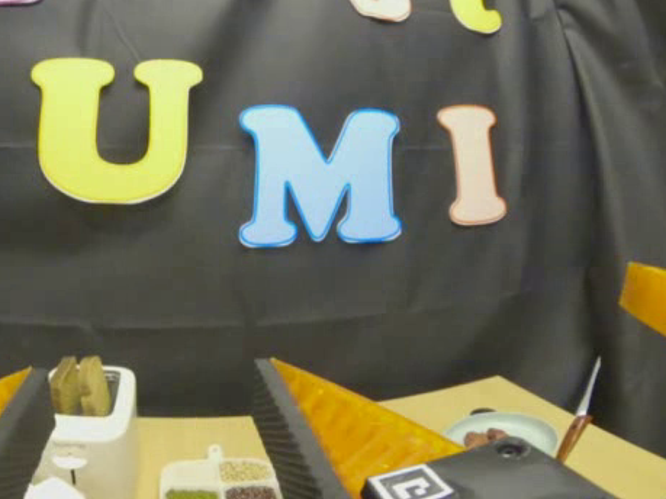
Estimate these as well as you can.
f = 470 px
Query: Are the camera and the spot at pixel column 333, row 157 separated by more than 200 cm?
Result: No.
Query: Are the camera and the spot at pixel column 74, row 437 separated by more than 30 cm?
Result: Yes.
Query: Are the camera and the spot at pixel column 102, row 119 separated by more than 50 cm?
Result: Yes.
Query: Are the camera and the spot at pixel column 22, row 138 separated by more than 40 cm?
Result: Yes.
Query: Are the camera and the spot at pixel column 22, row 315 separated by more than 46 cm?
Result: Yes.
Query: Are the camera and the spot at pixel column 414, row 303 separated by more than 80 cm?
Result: Yes.
